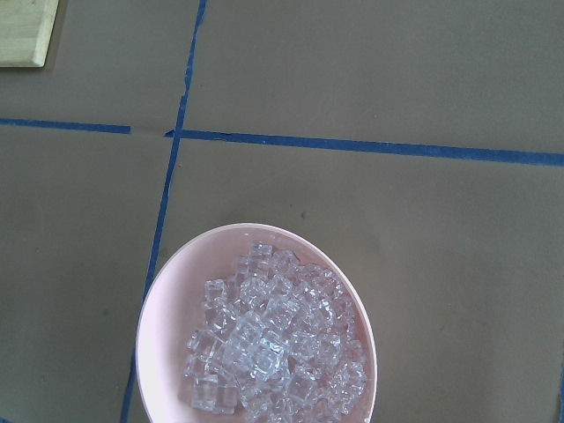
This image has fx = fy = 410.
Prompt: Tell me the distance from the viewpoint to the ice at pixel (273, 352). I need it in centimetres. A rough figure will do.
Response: 35 centimetres

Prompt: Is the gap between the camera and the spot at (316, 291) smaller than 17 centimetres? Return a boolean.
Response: false

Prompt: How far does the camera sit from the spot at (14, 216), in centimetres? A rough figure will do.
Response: 57 centimetres

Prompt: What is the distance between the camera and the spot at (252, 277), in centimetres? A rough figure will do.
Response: 37 centimetres

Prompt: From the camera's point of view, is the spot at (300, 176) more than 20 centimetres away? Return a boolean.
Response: true

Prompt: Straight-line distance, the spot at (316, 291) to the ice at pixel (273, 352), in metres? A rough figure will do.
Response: 0.07 metres

